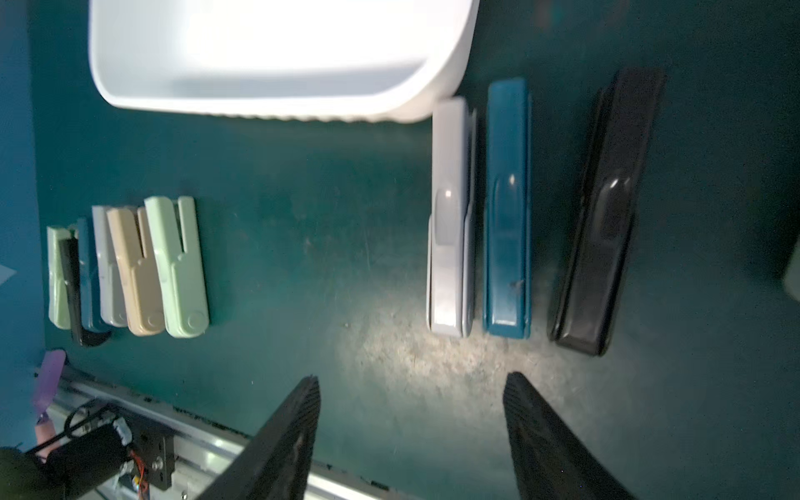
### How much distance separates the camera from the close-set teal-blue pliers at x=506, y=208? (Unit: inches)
roughly 6.2 in

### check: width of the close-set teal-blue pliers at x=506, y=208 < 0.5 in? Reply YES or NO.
NO

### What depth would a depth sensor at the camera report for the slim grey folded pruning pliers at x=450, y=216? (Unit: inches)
roughly 7.1 in

